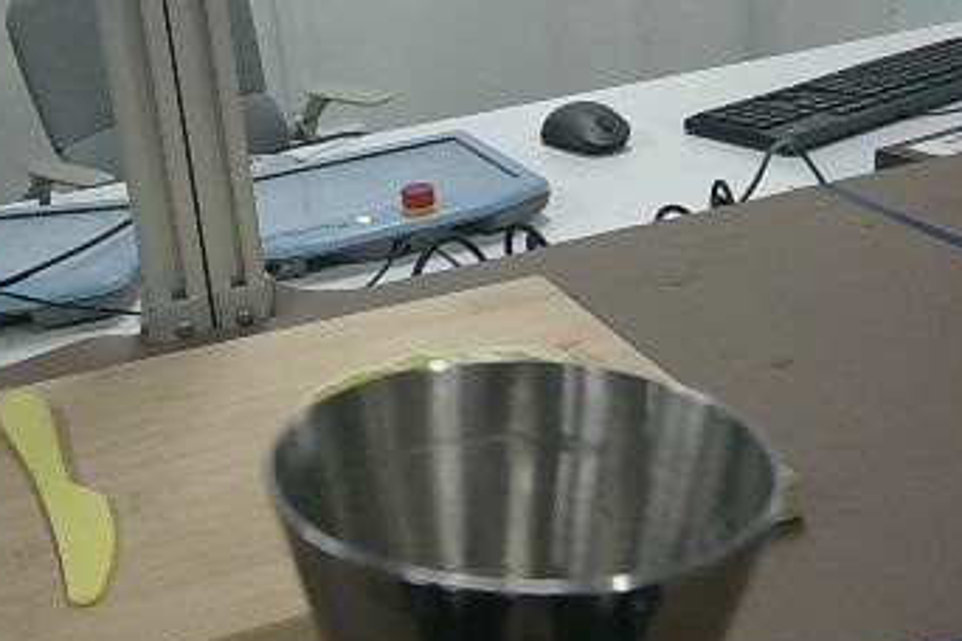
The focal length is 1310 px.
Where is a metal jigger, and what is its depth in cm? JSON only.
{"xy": [527, 535], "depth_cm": 18.0}
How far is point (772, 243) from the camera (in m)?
0.75
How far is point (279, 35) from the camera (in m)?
2.64
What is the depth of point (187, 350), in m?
0.66
